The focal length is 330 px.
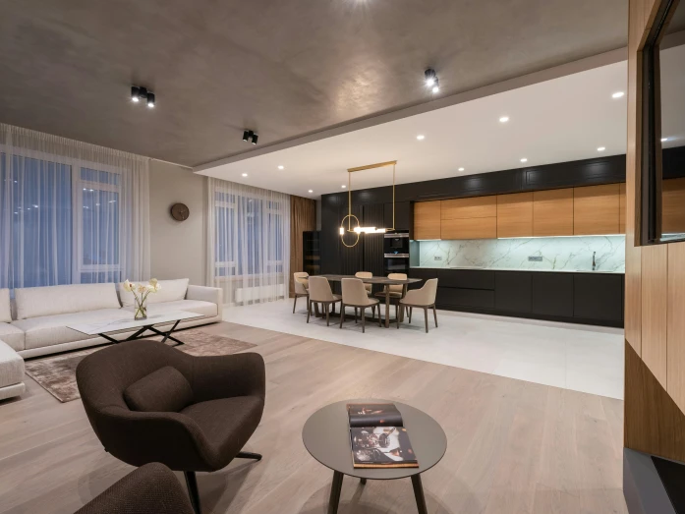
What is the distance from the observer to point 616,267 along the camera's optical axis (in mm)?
5482

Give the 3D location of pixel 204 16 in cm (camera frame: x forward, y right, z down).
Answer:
(223, -95, -165)

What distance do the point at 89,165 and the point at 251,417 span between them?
5.19 metres

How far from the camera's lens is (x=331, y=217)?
855 cm

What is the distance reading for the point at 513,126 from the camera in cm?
390

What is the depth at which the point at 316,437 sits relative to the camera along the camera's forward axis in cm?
146

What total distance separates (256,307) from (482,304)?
468cm

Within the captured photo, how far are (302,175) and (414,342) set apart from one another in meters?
3.90

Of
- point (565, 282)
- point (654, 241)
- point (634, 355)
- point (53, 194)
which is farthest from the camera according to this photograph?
point (565, 282)

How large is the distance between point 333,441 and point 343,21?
2583 mm

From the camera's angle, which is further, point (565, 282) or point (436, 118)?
point (565, 282)

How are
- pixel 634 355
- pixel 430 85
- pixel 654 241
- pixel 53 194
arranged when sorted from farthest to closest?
pixel 53 194 > pixel 430 85 > pixel 634 355 > pixel 654 241

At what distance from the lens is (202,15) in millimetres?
2219

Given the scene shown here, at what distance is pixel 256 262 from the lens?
785 cm

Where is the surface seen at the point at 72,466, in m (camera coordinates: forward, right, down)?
(1.84, -1.55, 1.19)

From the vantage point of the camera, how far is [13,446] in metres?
2.02

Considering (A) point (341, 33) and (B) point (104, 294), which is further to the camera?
(B) point (104, 294)

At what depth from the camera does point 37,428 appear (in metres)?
2.24

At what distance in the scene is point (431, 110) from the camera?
347cm

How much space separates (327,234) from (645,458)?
7430 millimetres

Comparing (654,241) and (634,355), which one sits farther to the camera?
(634,355)

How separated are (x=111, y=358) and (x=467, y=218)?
628cm

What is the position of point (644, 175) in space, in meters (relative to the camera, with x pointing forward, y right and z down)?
(1.35, 1.22, -0.33)
